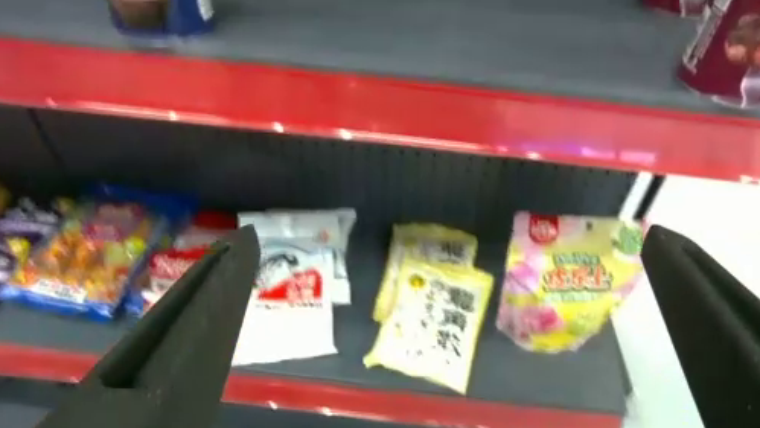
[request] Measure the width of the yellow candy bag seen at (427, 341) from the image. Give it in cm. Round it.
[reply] Probably around 12 cm.
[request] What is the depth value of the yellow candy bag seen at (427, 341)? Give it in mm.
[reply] Depth: 663 mm.
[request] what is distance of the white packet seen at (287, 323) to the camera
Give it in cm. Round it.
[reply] 67 cm or so.
